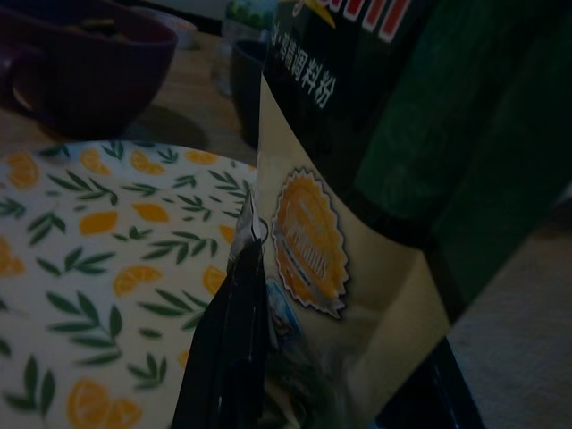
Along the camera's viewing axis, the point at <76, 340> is 117 mm out.
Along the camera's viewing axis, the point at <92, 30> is 243 mm out.
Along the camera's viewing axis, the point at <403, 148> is 51 mm out.
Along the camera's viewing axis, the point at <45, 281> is 132 mm out.
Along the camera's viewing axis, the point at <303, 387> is 76 mm out.
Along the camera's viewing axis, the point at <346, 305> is 59 mm out.
